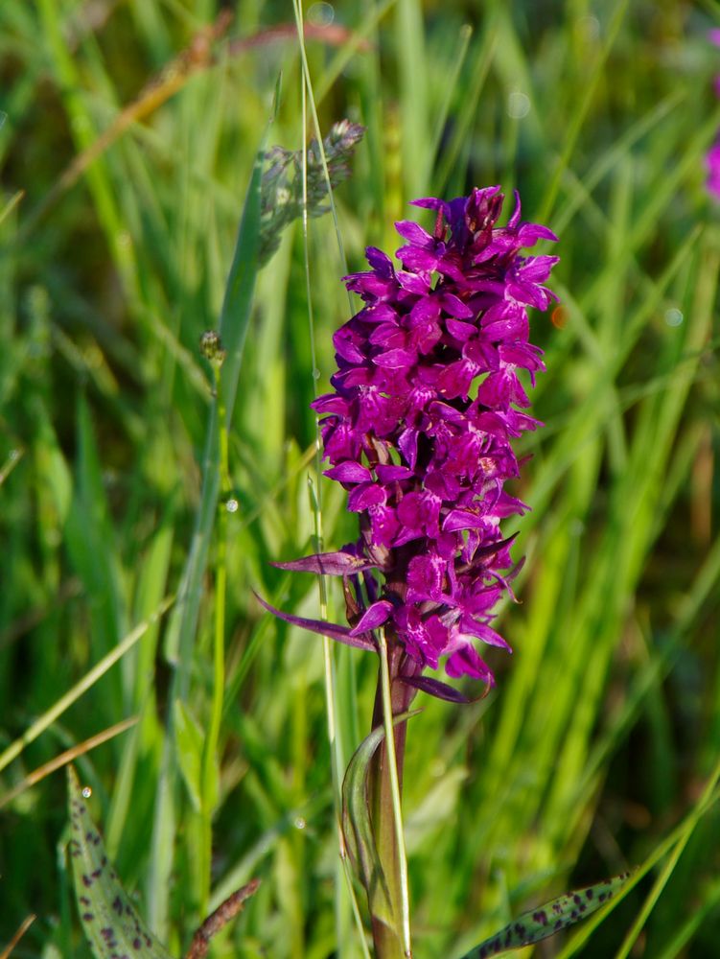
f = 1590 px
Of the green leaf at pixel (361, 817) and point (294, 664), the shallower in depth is the green leaf at pixel (361, 817).
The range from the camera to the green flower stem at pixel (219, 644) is 11 inches.
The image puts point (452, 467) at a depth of 9 inches.
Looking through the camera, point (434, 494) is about 10 inches away.
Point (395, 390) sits 9 inches from the camera.
